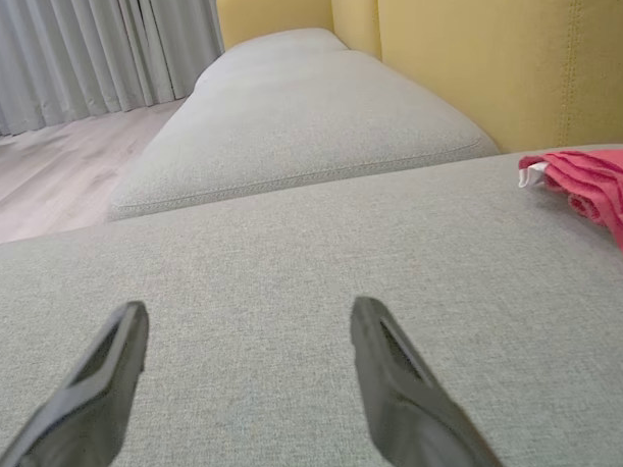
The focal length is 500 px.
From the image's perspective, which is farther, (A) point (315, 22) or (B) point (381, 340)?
(A) point (315, 22)

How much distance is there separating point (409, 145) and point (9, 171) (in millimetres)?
2536

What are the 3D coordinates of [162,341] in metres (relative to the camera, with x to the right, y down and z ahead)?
(-0.085, 0.061, 0.275)

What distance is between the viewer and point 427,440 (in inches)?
2.97

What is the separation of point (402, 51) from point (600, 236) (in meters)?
1.107

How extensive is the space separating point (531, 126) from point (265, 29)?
7.729 feet

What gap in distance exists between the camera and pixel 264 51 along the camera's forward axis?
1921mm

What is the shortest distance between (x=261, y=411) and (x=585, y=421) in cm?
13.3

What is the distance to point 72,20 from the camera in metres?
3.472

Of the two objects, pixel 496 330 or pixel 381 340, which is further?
pixel 496 330

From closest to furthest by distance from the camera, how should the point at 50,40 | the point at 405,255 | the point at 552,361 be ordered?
the point at 552,361, the point at 405,255, the point at 50,40

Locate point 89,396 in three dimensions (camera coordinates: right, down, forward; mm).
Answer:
(-36, 27, 77)

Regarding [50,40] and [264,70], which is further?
[50,40]

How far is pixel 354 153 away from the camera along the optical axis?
0.687 meters

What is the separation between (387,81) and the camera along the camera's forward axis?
1.029m

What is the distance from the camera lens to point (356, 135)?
2.363ft

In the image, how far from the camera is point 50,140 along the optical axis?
3.154 metres

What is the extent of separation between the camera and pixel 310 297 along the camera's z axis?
0.299 m

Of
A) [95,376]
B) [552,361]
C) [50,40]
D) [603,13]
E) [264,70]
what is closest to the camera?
[95,376]

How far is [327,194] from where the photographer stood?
466mm

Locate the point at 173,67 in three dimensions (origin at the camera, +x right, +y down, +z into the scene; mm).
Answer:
(-1005, -1207, 3664)

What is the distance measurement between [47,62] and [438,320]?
4.065 m

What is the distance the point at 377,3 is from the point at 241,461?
1664mm
